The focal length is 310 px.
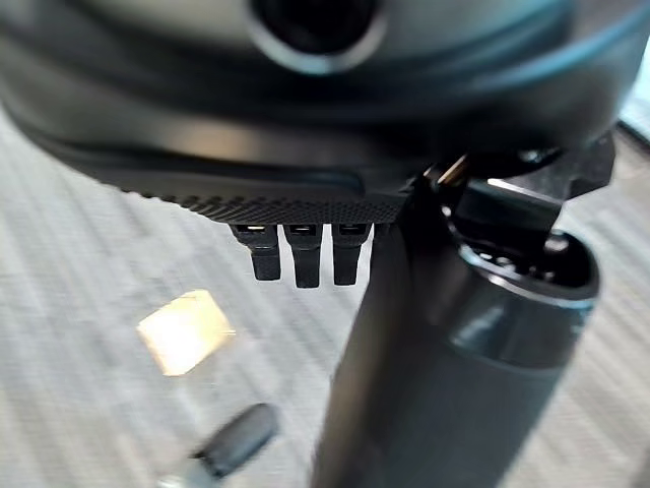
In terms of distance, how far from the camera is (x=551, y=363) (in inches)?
2.38

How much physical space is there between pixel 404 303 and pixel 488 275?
0.77 inches

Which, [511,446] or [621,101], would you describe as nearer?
[621,101]

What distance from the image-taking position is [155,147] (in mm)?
53

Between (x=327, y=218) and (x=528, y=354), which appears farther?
(x=327, y=218)

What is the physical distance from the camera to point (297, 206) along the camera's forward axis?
78 mm

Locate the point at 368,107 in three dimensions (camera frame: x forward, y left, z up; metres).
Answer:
(0.046, -0.004, 0.022)

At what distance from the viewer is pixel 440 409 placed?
2.71 inches

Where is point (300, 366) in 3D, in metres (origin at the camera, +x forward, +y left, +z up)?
(0.644, 0.083, -0.232)

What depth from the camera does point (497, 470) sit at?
7.8 cm

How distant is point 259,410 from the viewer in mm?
604

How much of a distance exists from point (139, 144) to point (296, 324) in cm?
64.9

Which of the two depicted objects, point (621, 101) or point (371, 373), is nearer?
point (621, 101)

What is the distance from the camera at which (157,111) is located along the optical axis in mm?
48

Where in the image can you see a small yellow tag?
(185,329)

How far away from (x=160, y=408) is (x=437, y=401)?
709 mm

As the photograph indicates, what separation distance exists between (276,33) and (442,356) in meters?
0.063

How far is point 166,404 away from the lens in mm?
610
